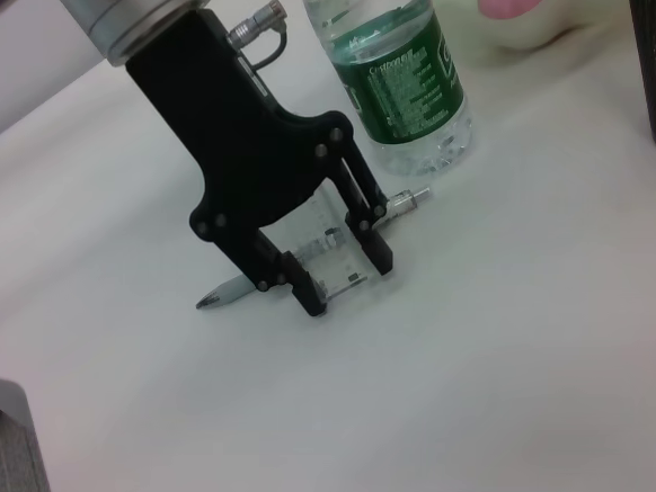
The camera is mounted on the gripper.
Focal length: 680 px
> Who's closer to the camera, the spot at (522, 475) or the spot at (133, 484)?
the spot at (522, 475)
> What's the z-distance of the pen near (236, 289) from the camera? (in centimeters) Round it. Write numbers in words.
thirty-nine centimetres
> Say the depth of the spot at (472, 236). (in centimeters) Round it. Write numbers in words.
thirty-four centimetres
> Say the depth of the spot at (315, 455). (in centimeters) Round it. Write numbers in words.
thirty centimetres
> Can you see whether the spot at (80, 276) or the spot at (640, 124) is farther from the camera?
the spot at (80, 276)
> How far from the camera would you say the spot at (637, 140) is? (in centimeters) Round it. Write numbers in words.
thirty-four centimetres
